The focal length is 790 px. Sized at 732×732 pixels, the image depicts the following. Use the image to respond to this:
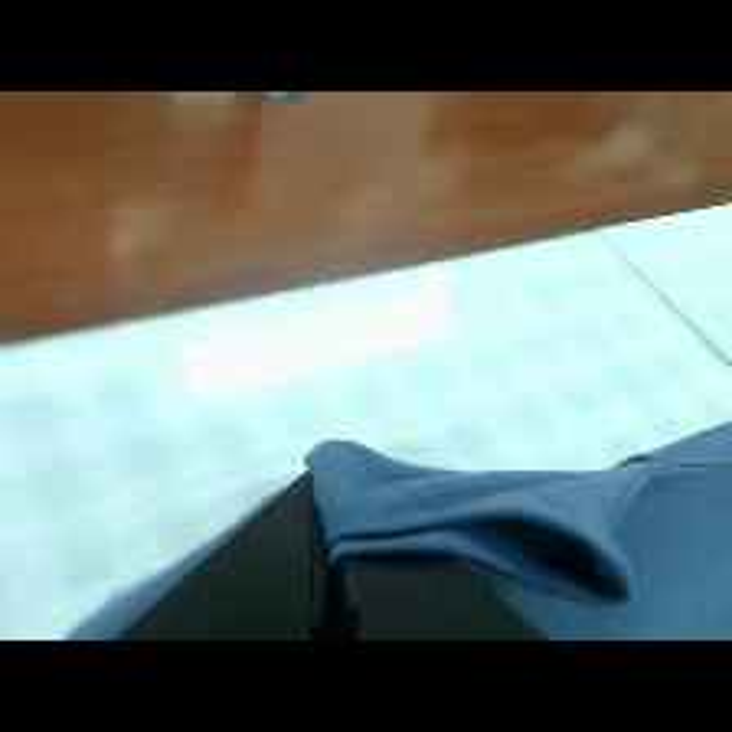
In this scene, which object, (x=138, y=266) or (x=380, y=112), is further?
(x=380, y=112)

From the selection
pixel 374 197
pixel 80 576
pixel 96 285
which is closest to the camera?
pixel 80 576

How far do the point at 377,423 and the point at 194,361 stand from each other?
0.18 metres

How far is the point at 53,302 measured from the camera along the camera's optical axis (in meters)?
0.75

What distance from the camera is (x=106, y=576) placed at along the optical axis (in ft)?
1.94

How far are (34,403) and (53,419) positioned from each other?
0.078 feet

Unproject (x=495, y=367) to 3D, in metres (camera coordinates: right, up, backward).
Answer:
(0.165, 0.012, -0.841)

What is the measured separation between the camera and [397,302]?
87.2 centimetres

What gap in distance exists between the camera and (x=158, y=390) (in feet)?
2.34

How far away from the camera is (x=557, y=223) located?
1.04 m

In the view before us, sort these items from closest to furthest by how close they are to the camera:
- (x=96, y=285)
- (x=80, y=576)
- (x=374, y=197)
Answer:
(x=80, y=576), (x=96, y=285), (x=374, y=197)

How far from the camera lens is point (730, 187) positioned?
123.2cm

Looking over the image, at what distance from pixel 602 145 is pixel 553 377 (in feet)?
1.76

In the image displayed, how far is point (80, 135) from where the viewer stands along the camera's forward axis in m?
0.92

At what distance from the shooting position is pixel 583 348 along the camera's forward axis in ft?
2.95

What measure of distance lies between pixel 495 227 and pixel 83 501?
2.058ft

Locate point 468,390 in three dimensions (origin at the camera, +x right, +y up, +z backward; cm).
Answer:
(13.2, -1.2, -81.5)

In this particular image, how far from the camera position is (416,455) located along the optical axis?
29.20 inches

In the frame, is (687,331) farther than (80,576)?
Yes

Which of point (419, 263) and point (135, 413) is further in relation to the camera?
point (419, 263)

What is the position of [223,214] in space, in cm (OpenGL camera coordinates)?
(-13.3, 18.8, -89.3)

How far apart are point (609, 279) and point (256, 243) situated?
451 mm

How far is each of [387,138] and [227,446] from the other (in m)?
0.57
